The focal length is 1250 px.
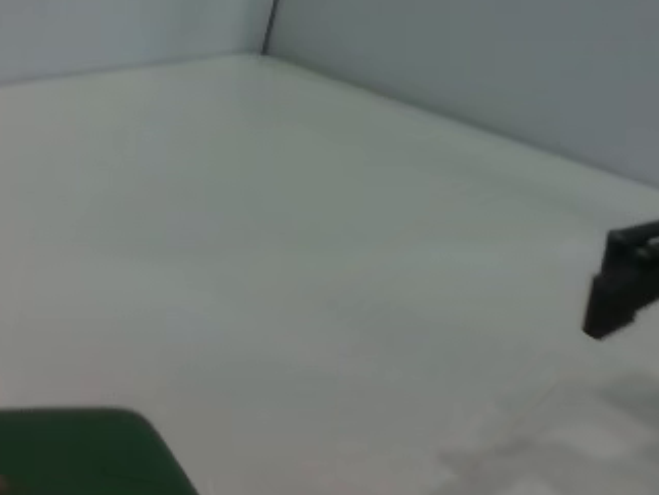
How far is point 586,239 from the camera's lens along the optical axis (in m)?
0.69

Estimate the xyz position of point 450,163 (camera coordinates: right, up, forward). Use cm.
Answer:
(7.4, 5.2, 76.6)

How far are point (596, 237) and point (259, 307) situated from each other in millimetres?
272

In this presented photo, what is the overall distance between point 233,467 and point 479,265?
25.6 centimetres

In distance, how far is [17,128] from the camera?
61.2cm

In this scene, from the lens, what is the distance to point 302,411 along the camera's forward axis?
41.9 cm

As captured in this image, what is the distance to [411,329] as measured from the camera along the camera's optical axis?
20.05 inches

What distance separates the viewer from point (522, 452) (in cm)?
43.3

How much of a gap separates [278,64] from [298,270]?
38.5 centimetres

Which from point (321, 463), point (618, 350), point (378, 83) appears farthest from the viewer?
point (378, 83)

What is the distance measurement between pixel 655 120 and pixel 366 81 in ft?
0.66

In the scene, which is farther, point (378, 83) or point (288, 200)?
point (378, 83)

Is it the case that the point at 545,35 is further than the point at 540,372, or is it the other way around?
the point at 545,35

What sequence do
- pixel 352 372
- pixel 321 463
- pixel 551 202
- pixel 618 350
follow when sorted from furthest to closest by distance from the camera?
pixel 551 202
pixel 618 350
pixel 352 372
pixel 321 463

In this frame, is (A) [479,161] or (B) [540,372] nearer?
(B) [540,372]

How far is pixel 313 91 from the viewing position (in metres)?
0.85

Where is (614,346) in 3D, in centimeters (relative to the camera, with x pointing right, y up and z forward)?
(12.3, -4.2, 55.0)

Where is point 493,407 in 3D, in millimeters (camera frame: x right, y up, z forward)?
(59, -58, 461)

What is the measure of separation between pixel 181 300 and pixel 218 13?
1.345 ft

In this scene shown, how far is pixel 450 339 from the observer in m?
0.51

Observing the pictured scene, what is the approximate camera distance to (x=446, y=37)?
862 millimetres

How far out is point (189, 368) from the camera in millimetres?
427
